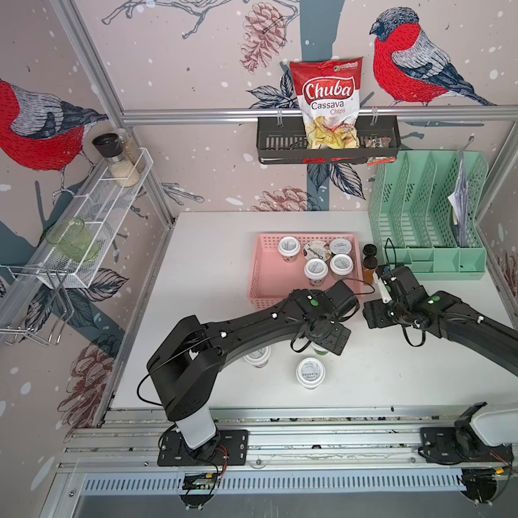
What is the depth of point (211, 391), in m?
0.468
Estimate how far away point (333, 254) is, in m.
1.036
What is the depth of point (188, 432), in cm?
57.9
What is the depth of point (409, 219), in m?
1.223
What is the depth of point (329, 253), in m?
1.051
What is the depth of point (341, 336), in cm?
76.6
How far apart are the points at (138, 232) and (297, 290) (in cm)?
72.3
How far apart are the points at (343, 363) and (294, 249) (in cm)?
37.1
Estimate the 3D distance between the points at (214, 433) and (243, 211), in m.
0.809
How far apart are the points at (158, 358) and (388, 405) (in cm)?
60.6
